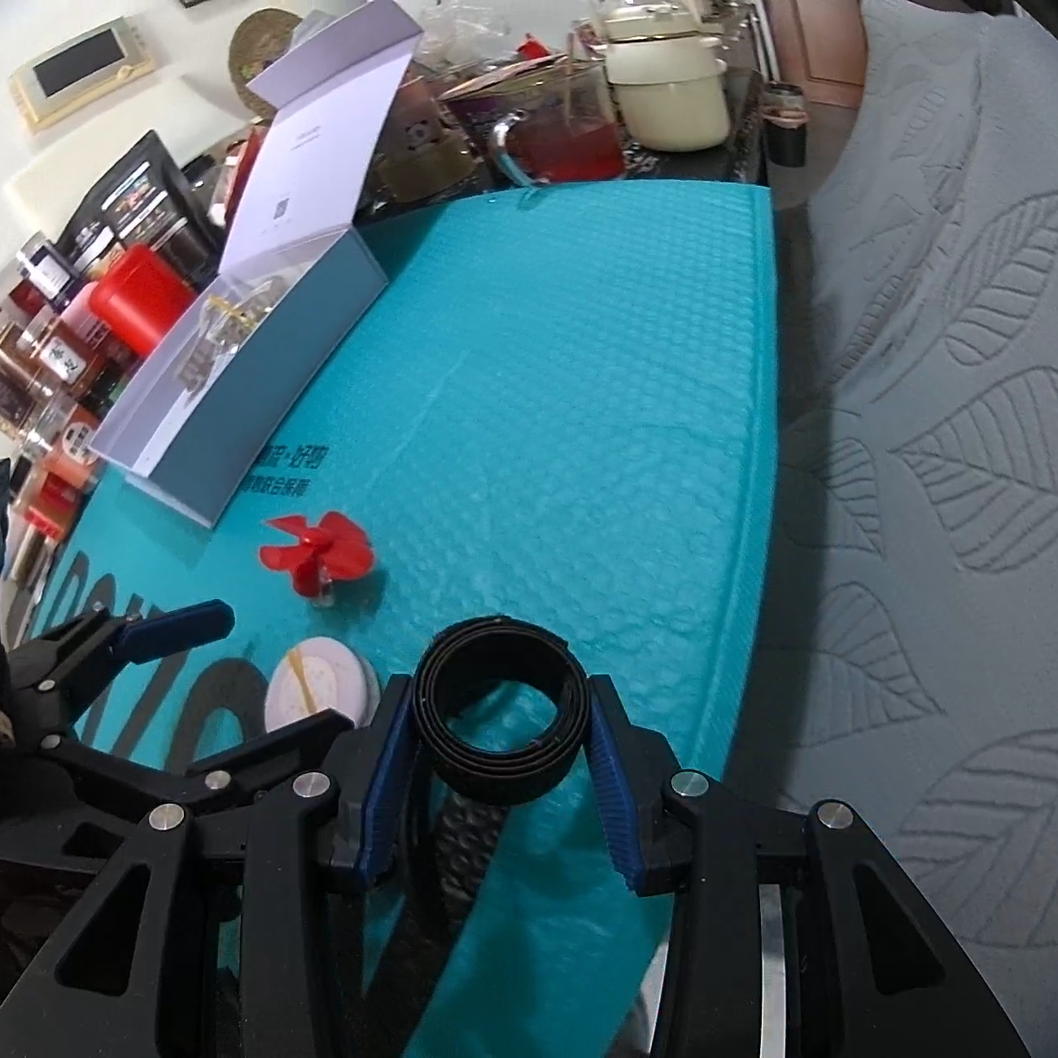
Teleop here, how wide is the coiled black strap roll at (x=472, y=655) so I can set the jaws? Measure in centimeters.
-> 4 cm
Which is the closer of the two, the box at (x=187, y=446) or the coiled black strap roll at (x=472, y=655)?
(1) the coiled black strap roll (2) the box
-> (1)
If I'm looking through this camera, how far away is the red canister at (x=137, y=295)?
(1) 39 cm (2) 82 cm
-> (1)
